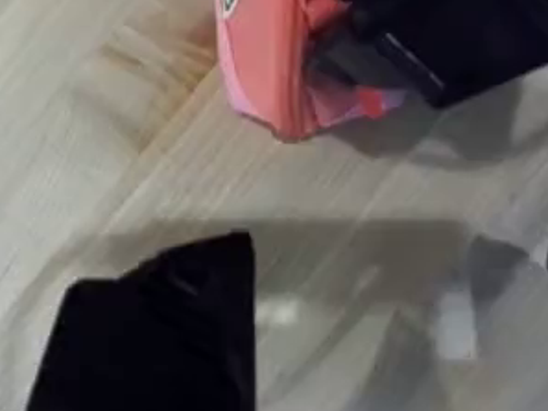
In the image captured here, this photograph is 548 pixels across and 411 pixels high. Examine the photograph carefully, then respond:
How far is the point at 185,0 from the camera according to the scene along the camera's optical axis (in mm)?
302

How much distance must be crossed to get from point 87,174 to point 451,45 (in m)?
0.18

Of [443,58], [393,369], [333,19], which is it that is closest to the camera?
[443,58]

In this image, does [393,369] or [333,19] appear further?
[393,369]

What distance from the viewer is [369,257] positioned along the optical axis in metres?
0.29

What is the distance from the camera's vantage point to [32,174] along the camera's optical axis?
293 millimetres

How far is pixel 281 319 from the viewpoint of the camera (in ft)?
0.95

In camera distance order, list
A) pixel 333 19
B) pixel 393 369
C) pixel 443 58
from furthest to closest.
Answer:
1. pixel 393 369
2. pixel 333 19
3. pixel 443 58

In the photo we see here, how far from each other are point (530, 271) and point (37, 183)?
0.22 metres

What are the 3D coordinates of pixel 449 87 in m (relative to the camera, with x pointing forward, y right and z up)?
(0.173, 0.045, 0.030)

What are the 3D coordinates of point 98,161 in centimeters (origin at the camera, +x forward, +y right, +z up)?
(29.4, -7.8, 2.0)

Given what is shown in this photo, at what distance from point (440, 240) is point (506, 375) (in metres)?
0.06

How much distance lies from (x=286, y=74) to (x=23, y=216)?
0.446ft

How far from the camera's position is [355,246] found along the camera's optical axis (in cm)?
29.3

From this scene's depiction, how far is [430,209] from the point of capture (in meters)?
0.30

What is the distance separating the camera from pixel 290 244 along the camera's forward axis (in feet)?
0.96

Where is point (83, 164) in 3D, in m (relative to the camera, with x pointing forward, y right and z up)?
(0.294, -0.084, 0.018)

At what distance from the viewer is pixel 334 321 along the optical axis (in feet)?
0.95

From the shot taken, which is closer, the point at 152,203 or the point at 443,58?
the point at 443,58

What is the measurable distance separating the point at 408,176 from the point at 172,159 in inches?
4.10

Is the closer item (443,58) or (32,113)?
(443,58)

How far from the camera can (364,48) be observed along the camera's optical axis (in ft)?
0.58

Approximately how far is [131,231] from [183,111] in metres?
0.06
